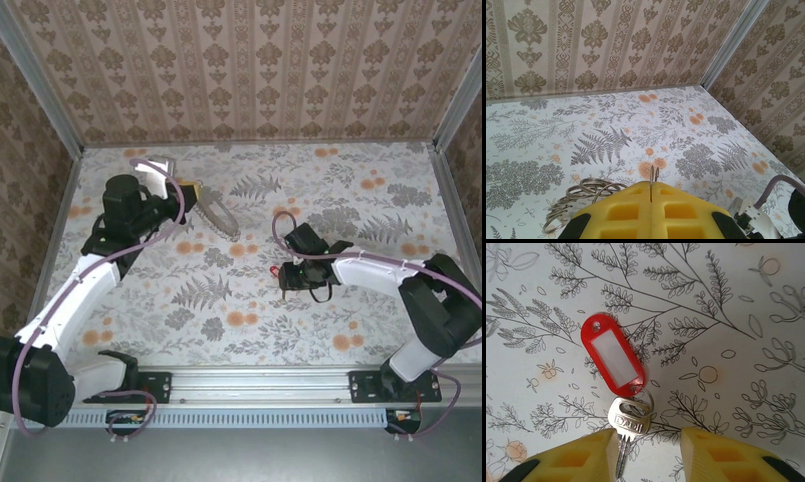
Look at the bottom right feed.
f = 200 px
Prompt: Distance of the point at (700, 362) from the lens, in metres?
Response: 0.097

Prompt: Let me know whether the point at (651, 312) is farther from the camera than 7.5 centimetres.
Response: yep

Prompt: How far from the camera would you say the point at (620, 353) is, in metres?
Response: 0.107

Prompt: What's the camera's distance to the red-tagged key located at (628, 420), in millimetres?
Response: 111

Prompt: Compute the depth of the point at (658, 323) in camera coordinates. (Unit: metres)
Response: 0.100

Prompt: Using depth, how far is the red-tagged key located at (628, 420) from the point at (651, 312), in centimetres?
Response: 6.1

